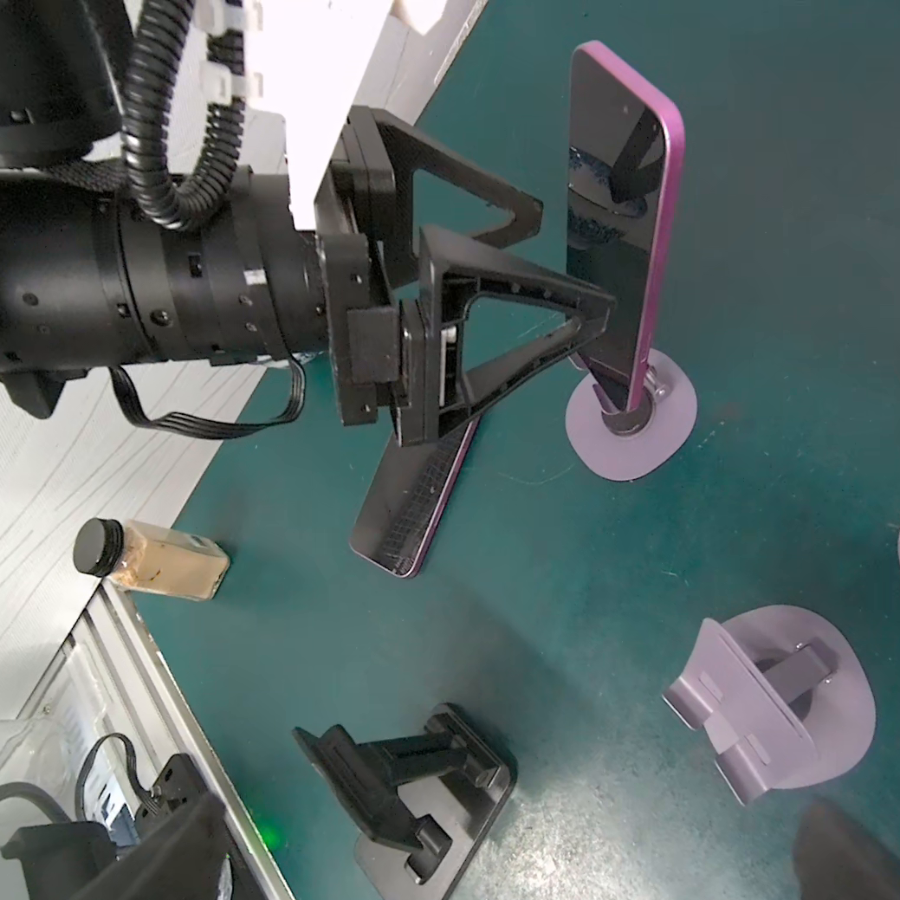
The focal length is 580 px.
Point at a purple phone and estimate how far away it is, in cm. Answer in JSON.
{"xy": [625, 120], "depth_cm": 21.5}
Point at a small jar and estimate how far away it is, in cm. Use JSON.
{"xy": [145, 557], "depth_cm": 46.9}
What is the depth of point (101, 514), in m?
0.582
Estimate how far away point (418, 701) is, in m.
0.408
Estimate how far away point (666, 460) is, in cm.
37.1
